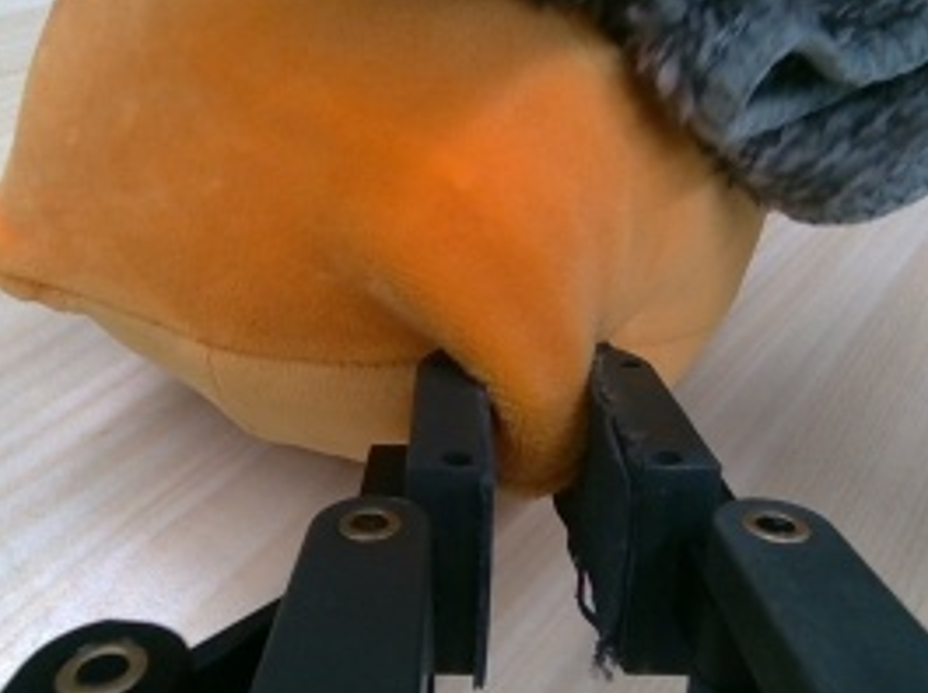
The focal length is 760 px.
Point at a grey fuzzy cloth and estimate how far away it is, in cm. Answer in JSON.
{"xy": [863, 68], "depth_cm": 9.2}
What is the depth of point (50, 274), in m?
0.112
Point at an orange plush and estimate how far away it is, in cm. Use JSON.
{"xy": [351, 169], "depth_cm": 9.9}
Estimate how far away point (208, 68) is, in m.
0.089
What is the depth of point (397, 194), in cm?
9.3
